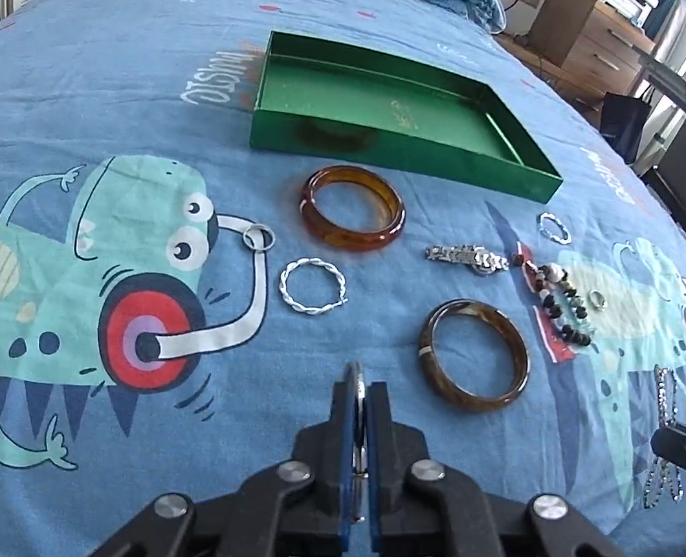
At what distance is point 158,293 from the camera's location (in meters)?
0.209

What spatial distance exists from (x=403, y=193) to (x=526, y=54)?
1.669m

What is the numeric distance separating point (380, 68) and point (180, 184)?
32.4 centimetres

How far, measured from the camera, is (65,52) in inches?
14.29

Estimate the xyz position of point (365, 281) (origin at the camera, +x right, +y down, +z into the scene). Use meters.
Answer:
(0.014, 0.002, 0.251)

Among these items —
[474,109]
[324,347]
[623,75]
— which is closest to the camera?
[324,347]

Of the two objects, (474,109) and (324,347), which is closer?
(324,347)

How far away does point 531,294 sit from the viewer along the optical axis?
284mm

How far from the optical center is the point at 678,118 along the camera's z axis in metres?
1.364

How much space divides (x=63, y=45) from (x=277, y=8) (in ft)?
1.292

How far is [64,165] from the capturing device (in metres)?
0.244

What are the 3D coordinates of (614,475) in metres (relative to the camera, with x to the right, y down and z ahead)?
(0.198, 0.144, 0.214)

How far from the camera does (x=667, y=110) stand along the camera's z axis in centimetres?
145.3

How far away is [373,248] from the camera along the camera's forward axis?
0.878 ft

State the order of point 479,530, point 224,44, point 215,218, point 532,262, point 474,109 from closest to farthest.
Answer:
point 479,530 < point 215,218 < point 532,262 < point 224,44 < point 474,109

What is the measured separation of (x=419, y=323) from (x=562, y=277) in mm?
151

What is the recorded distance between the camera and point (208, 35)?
0.446 meters

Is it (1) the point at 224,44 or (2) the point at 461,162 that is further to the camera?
(1) the point at 224,44

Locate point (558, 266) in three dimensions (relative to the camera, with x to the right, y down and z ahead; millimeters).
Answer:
(181, -11, 300)

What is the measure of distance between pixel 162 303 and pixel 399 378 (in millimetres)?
139

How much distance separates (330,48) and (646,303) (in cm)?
46.3

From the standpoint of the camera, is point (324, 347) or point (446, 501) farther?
point (324, 347)

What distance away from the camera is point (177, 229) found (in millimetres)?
237
